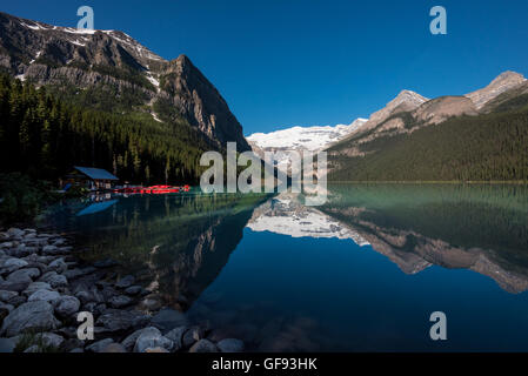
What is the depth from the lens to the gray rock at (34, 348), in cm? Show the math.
Edge pixels: (23, 350), (43, 348)
True size across the view ≈ 38.4 cm
Size in pixels = √((43 - 23)² + (350 - 348)²) = 20 px
Focal length ≈ 250 px
Distance = focal length × true size / size in pixels = 250 × 38.4 / 20 = 480.0 cm
